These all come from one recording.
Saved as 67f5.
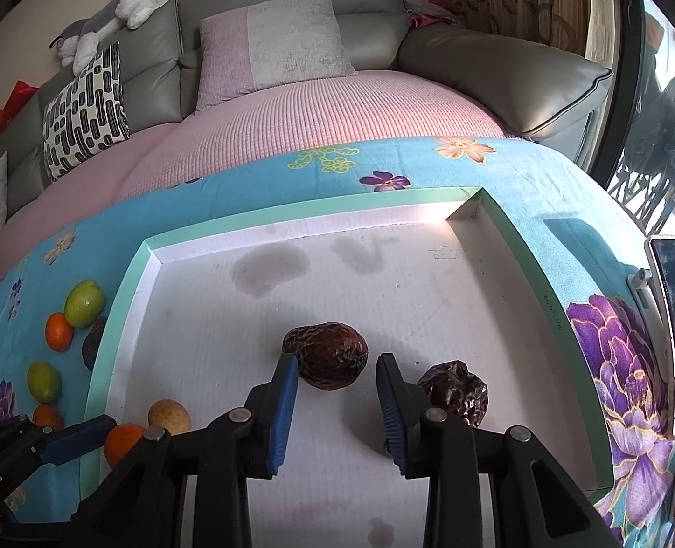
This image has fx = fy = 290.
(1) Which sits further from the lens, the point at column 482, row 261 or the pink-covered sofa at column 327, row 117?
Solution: It would be the pink-covered sofa at column 327, row 117.
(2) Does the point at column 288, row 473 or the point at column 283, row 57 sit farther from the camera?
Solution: The point at column 283, row 57 is further away.
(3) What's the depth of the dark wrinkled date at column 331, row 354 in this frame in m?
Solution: About 0.125 m from the camera.
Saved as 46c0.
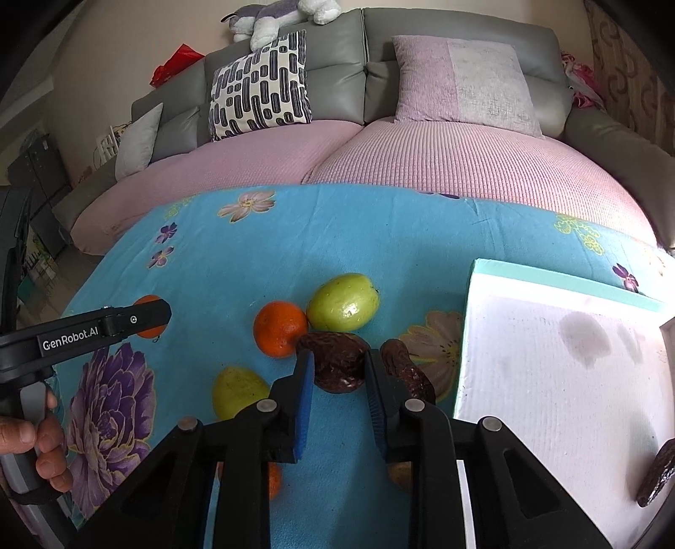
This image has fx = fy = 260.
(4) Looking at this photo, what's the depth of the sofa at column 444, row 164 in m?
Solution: Around 0.339 m.
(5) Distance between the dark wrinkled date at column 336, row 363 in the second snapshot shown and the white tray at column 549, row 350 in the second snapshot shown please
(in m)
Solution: Just about 0.150 m.
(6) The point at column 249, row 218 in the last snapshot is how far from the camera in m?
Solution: That's 0.304 m.
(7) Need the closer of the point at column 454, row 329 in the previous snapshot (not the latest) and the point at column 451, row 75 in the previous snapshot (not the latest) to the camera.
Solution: The point at column 454, row 329 in the previous snapshot (not the latest), by the look of it.
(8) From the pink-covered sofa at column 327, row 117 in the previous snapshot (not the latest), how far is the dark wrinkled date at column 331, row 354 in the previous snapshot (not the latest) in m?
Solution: It's about 0.389 m.
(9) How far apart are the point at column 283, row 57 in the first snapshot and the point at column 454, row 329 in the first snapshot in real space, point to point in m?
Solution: That's roughly 0.700 m.
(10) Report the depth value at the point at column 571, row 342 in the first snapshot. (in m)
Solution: It's 0.118 m away.
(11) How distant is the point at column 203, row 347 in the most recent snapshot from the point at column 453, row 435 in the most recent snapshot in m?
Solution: Approximately 0.188 m.
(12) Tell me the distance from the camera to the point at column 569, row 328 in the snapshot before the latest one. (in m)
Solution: Looks like 0.120 m.
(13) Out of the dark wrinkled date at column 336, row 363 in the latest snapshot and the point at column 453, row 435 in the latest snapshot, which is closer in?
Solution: The point at column 453, row 435 in the latest snapshot is closer to the camera.
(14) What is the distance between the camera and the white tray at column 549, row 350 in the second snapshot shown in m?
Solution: That's 0.132 m.
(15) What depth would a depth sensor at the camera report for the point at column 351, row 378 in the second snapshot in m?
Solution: Looks like 0.121 m.
